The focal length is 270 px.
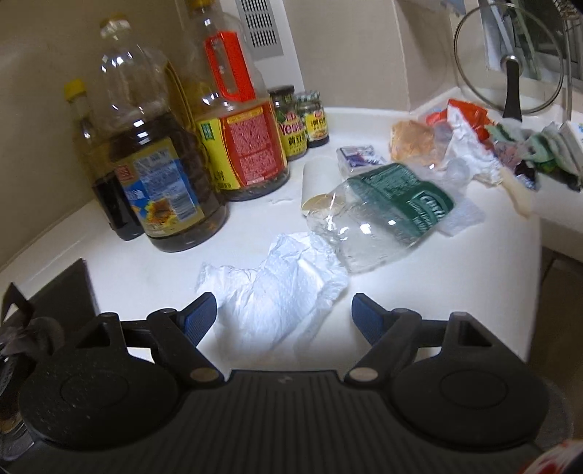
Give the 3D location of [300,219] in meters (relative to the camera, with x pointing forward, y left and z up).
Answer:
(0.302, -0.017, 0.011)

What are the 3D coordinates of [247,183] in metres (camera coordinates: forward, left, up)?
(0.349, 0.049, 0.061)

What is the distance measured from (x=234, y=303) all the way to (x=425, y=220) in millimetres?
158

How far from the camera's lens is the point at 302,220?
30.1 cm

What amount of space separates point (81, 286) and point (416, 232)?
15.57 inches

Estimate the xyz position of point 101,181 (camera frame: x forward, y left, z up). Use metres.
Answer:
(0.307, 0.252, 0.066)

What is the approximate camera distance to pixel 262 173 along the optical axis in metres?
0.348

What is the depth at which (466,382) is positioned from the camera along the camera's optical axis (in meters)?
0.048

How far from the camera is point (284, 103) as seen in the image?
403 millimetres

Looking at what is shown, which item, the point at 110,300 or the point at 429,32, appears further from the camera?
the point at 429,32

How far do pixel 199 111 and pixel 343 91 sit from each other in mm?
285

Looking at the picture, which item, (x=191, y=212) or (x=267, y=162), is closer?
(x=191, y=212)

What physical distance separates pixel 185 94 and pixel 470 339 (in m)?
0.354

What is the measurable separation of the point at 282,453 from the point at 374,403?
0.077ft

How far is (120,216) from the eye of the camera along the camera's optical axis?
33.8cm

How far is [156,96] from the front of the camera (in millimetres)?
238

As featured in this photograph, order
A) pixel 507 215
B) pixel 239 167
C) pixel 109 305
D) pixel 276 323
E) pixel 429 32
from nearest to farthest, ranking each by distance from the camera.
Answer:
pixel 276 323 < pixel 507 215 < pixel 109 305 < pixel 239 167 < pixel 429 32

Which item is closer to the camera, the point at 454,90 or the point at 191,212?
the point at 191,212

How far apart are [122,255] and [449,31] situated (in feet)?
2.912

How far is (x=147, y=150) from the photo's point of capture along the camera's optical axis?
234 millimetres

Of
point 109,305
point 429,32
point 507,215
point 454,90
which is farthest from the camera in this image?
point 454,90

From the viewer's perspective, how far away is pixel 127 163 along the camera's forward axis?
23.6 centimetres

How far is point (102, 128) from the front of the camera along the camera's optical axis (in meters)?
0.234
